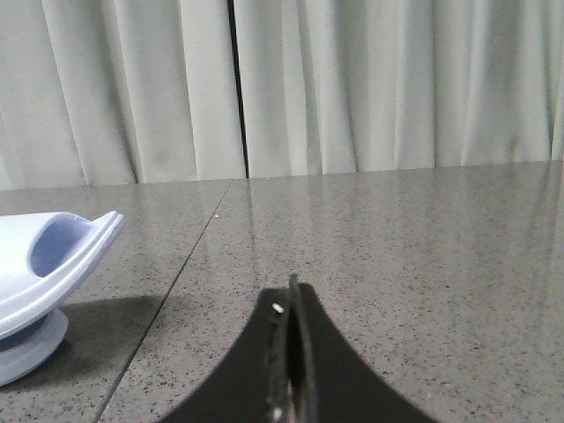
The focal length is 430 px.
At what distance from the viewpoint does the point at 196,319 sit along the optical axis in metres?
0.336

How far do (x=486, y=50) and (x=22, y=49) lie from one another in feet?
2.439

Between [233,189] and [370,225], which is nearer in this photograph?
[370,225]

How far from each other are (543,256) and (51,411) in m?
0.409

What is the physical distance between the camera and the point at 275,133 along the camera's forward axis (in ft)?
2.424

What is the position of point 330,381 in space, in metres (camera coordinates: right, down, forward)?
(0.008, 0.029, 0.071)

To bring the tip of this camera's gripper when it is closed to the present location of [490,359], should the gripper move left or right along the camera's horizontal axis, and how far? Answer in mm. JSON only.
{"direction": "right", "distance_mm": 127}

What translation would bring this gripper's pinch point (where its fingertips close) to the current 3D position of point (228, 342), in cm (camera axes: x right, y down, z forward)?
(-3.8, 6.7, 18.9)

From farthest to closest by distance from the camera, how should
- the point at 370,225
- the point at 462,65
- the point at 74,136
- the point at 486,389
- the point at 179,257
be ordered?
the point at 74,136 > the point at 462,65 > the point at 370,225 > the point at 179,257 > the point at 486,389

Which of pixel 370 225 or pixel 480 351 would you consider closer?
pixel 480 351

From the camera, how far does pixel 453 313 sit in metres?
0.321

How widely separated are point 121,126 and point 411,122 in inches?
19.41

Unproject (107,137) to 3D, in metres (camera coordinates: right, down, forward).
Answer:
(-0.299, -0.110, 0.758)

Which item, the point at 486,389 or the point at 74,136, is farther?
the point at 74,136

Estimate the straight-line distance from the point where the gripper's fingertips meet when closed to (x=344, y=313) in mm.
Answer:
225

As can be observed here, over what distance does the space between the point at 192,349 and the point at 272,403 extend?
0.829 feet

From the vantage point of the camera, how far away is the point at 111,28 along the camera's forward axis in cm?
71.0

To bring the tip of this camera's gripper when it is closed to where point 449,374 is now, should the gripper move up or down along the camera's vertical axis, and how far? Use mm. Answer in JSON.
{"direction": "down", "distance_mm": 71}

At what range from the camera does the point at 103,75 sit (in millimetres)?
727

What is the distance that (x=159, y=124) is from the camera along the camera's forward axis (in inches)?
29.86

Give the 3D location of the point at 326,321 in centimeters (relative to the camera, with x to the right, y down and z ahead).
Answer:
(1.0, 2.6, 9.2)

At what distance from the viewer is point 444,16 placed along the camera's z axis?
67.3 cm

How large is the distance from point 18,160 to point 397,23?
2.244ft

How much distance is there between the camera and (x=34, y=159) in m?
0.779

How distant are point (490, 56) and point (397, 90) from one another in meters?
0.146

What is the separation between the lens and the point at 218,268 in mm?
422

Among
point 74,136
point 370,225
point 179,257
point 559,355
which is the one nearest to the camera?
point 559,355
